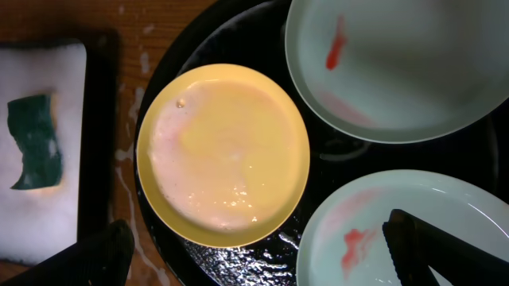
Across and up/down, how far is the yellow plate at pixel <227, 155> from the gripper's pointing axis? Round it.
Left by 0.03 metres, then down by 0.06 metres
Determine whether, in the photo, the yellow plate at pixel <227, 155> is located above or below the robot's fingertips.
Above
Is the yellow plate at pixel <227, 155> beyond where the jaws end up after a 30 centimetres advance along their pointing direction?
No
